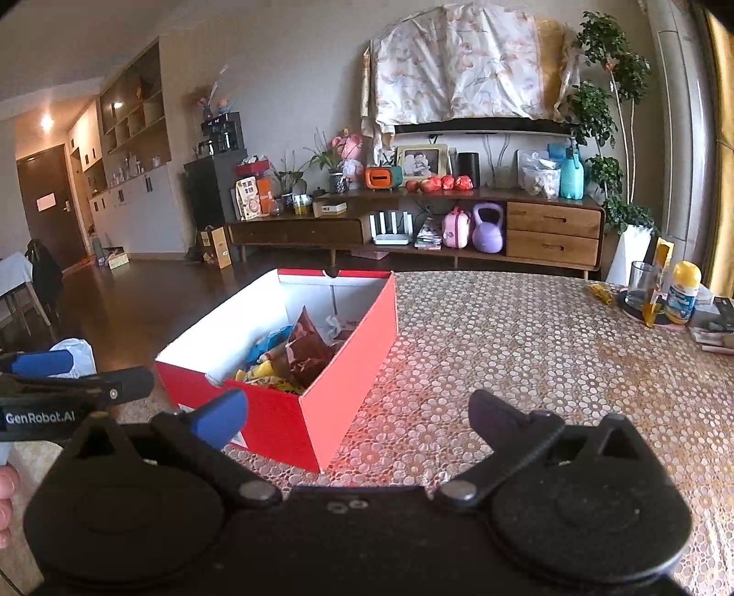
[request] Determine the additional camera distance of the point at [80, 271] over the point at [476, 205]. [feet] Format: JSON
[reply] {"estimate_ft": 6.9}
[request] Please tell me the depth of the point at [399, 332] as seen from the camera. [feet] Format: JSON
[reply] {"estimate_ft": 1.8}
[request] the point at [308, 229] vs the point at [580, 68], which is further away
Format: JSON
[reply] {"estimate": "point at [308, 229]"}
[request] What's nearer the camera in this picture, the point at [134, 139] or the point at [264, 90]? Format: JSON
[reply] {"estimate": "point at [264, 90]"}
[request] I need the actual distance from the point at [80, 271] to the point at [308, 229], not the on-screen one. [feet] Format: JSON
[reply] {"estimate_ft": 13.4}
